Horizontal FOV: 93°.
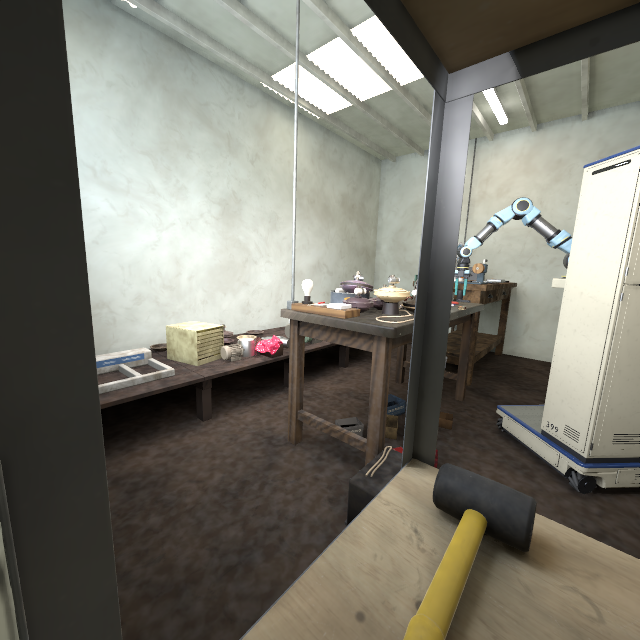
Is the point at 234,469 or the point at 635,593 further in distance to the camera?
the point at 234,469

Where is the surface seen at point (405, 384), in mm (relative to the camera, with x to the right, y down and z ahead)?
(741, 559, 2612)

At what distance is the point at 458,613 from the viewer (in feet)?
0.879

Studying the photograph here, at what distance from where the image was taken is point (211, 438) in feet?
5.575

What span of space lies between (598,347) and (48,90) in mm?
1725

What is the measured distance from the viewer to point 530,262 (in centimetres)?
346.4

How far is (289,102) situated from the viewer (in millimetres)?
3029

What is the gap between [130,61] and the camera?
6.725 ft

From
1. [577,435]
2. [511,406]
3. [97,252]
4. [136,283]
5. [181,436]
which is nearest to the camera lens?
[577,435]

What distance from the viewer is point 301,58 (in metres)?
2.319

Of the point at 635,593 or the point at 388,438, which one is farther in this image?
the point at 388,438

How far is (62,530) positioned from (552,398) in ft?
6.123

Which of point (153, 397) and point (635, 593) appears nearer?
point (635, 593)

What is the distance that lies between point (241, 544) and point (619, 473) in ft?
5.317

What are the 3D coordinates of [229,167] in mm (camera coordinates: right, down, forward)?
(-810, -1365, 2697)

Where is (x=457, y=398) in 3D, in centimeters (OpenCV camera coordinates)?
(105.8, 60.4, 231.8)

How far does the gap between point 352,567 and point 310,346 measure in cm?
229.7

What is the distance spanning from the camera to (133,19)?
79.97 inches

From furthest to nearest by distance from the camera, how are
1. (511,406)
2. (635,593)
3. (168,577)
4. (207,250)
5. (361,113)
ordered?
(361,113) > (207,250) > (511,406) > (168,577) > (635,593)

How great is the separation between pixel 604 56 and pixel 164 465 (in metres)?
4.013

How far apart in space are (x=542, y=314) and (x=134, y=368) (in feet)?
13.248

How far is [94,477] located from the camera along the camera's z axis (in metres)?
0.152

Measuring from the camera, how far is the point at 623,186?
117.8cm
